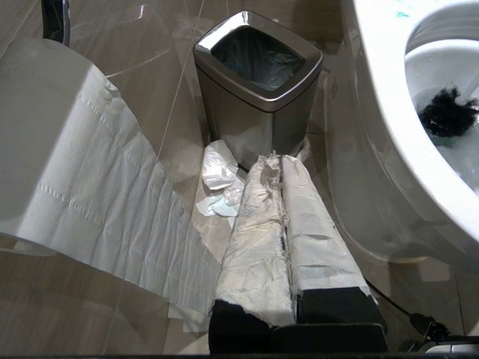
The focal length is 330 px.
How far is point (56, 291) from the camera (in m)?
0.301
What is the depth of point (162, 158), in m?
0.563
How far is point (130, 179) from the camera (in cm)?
23.2
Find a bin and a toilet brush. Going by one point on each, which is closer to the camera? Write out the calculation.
Bin: at (257, 63), depth ~ 73.6 cm
Toilet brush: at (448, 116), depth ~ 59.5 cm
Comparison: 59.5 < 73.6
Closer: toilet brush
